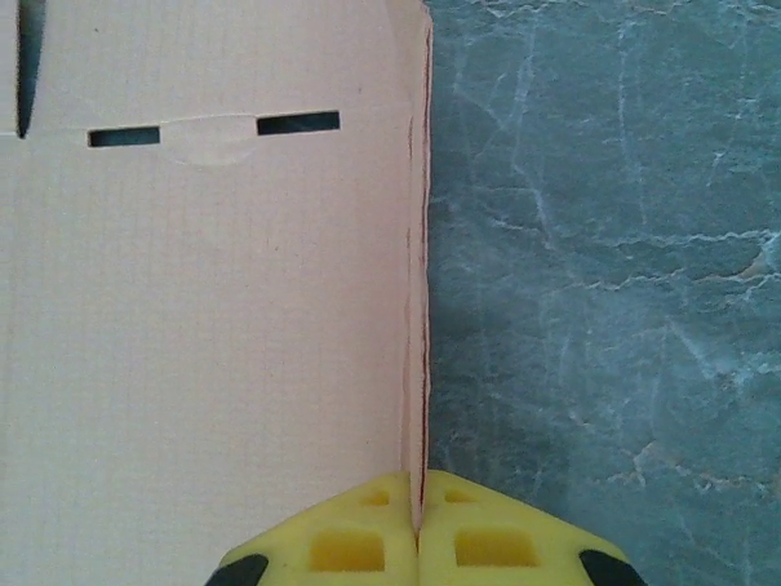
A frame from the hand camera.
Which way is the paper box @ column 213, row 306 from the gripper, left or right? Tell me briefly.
Easy: left.
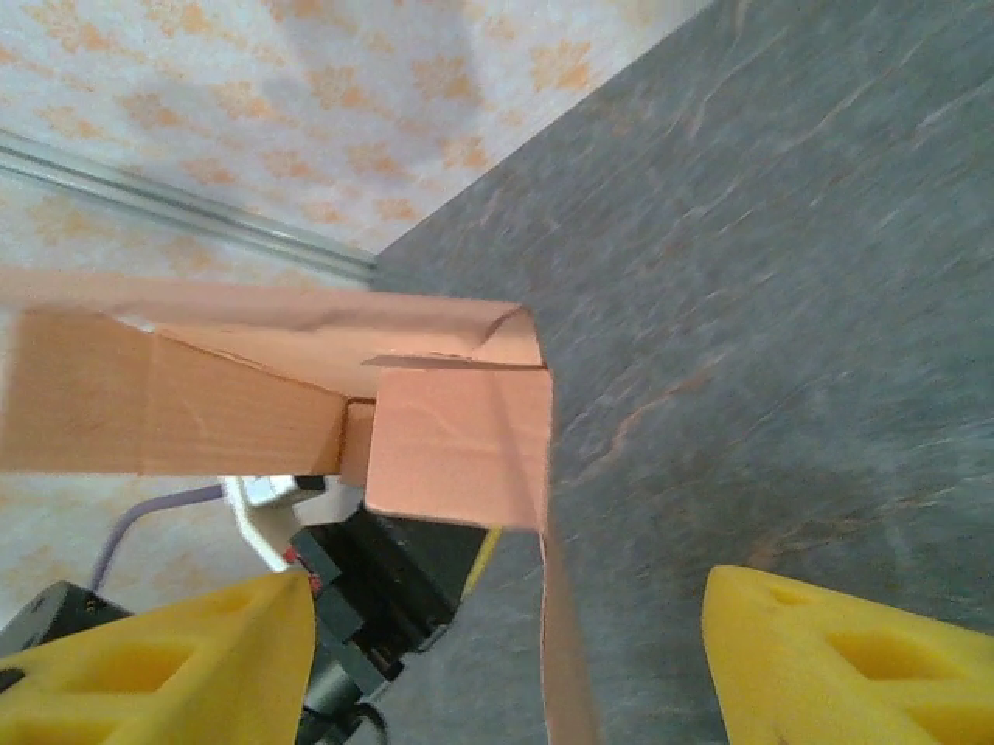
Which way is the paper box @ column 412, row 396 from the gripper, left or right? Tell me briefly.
Easy: left.
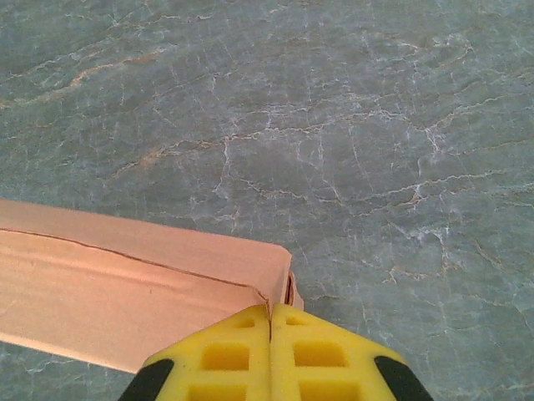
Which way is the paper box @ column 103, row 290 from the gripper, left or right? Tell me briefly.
Easy: left.
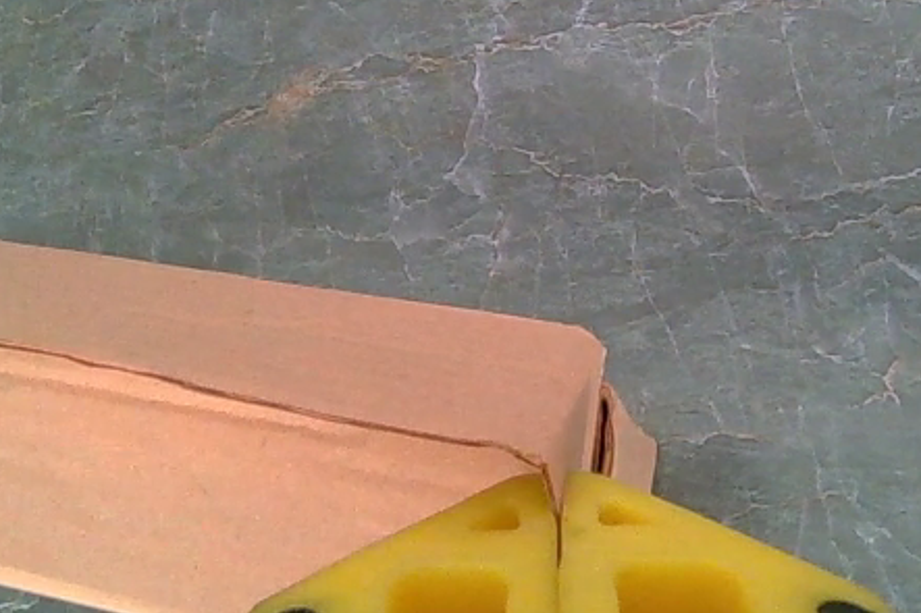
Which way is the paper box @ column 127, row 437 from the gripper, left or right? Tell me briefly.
Easy: left.
